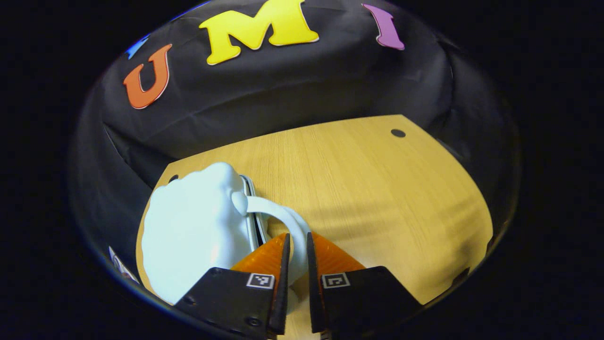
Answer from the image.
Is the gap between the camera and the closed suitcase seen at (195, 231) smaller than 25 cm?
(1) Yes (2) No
1

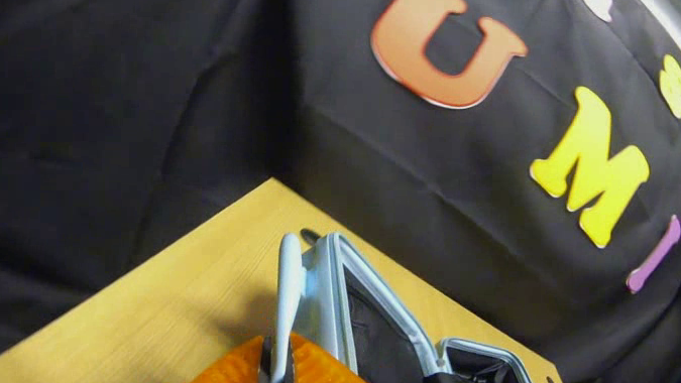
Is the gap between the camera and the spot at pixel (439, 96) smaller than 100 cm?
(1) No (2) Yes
2

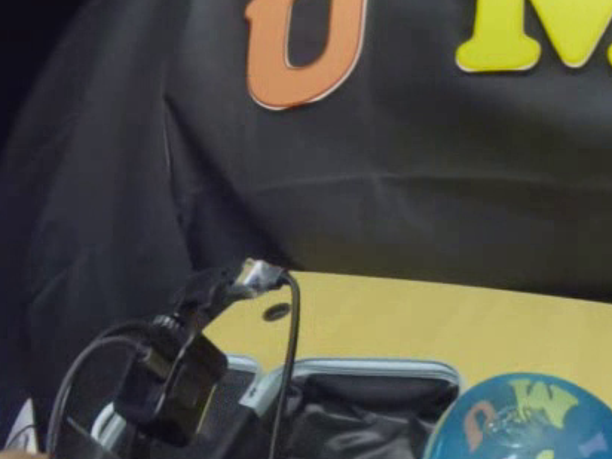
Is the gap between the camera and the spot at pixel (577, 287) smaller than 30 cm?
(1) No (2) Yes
1

